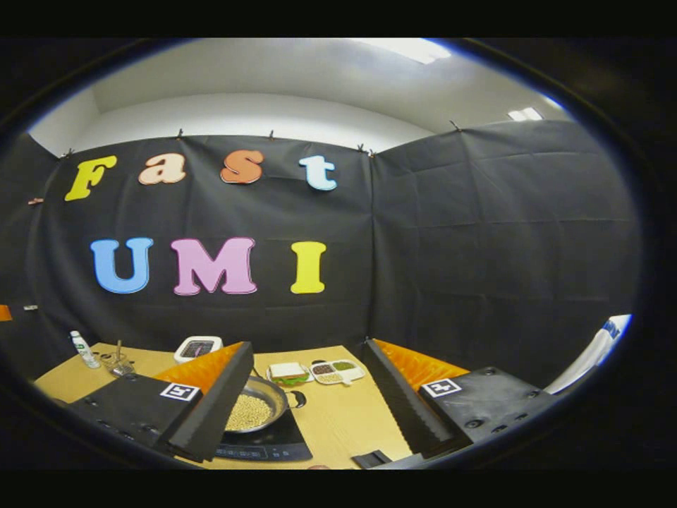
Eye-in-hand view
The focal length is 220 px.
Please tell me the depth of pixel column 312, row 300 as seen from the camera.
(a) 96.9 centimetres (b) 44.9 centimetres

a

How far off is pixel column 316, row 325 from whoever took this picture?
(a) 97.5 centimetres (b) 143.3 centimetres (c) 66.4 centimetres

a

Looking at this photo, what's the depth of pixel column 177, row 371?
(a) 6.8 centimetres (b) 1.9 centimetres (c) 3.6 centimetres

a

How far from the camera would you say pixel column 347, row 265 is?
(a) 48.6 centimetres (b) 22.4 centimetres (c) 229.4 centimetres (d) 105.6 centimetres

d

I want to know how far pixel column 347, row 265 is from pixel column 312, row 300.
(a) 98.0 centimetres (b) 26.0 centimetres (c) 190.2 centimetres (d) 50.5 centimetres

b

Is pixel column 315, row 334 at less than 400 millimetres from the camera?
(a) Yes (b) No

b

